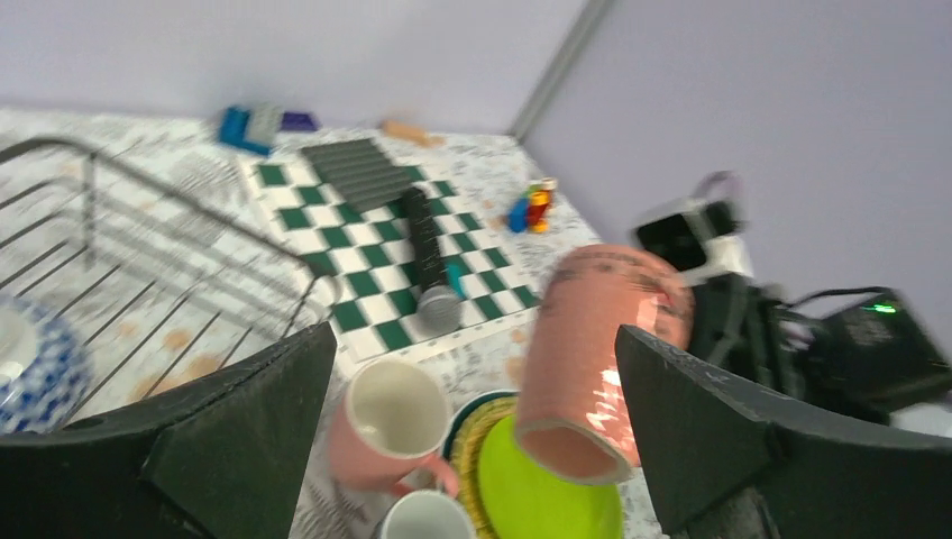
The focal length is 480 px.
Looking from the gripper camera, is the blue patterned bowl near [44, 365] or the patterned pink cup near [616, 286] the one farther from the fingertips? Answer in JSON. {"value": "blue patterned bowl"}
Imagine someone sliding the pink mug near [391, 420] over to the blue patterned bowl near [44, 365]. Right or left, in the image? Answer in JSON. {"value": "left"}
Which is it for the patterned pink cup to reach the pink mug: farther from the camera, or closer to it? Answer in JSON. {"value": "farther"}
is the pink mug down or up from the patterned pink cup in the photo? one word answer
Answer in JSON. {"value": "down"}
